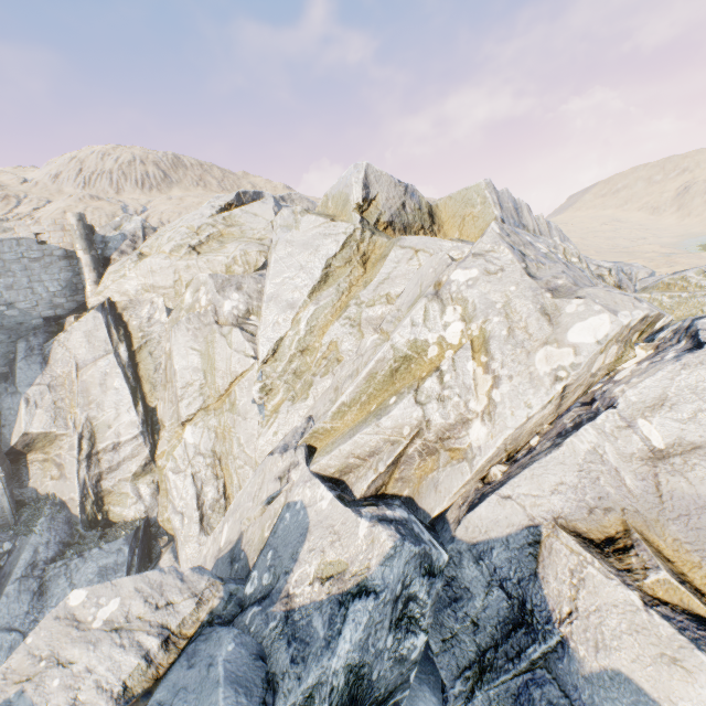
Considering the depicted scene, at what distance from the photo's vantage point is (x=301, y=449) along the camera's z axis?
978 cm

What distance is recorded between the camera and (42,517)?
1898 centimetres

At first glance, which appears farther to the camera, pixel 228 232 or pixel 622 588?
pixel 228 232

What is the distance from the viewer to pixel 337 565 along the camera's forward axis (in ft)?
20.6

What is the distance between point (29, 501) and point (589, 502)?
90.2ft

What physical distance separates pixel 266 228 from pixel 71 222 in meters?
12.7

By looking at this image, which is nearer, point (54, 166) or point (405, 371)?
point (405, 371)

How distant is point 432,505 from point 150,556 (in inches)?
689

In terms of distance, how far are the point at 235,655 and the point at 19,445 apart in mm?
22443

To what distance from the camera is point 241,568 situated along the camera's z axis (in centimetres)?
918

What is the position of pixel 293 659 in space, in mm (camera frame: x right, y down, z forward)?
(-906, 4702, 5422)

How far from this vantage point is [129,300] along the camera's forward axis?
22.8m

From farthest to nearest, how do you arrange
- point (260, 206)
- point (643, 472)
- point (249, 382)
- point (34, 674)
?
point (260, 206) → point (249, 382) → point (34, 674) → point (643, 472)

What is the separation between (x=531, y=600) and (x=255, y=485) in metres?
8.16

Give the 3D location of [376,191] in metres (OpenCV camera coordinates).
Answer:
(1.14, -7.76, 16.95)

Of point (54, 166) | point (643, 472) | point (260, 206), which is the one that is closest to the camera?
point (643, 472)

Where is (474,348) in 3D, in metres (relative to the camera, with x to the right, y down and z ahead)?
(2.74, -0.11, 7.93)

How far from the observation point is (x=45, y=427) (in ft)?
66.0

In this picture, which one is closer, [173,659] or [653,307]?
[173,659]

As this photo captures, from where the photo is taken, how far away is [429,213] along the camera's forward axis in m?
19.0

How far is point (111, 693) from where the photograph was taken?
20.5 feet

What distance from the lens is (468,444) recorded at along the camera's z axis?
705 cm

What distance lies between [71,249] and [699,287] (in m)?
32.6
